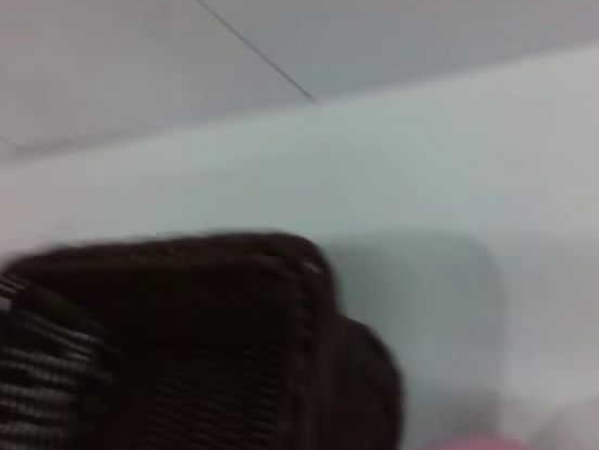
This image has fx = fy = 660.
pixel 510,264 depth from viewpoint (cm) ... 32.4
distance between pixel 214,153 and pixel 510,264 (cm) ... 25.9
measured depth of pixel 143,366 (cm) ... 43.7
depth reading for pixel 399,31 (cm) ... 36.7
nearest pick (pixel 541,173, pixel 319,69) ... pixel 541,173
pixel 279,219 observed depth (cm) ... 43.5
